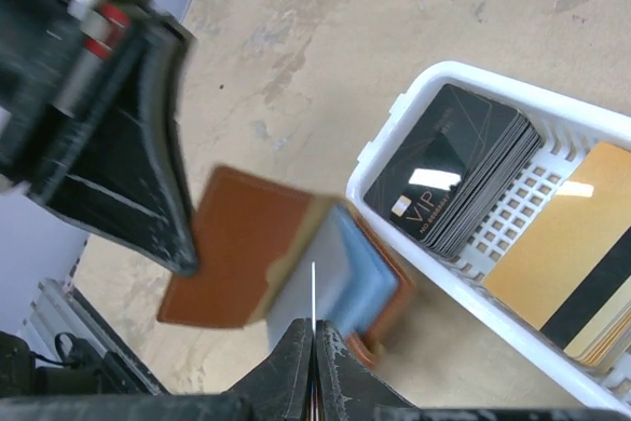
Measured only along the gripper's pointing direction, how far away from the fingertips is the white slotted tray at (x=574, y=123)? ~111mm
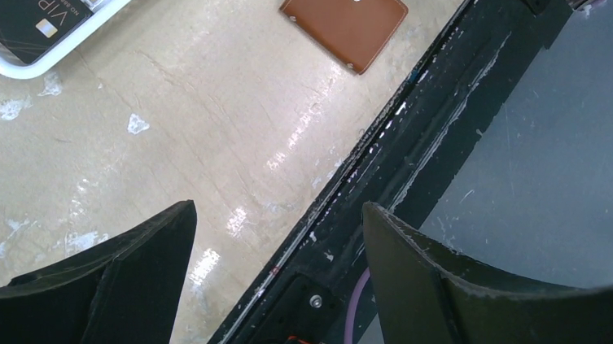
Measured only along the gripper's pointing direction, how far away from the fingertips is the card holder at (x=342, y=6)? ~245mm
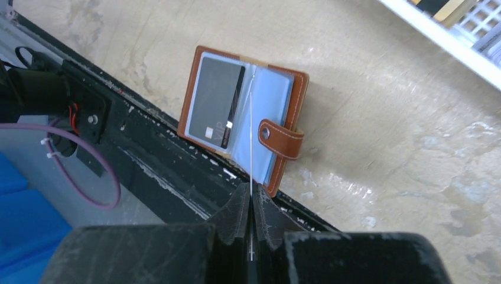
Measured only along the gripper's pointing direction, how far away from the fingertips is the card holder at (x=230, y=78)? ~141mm
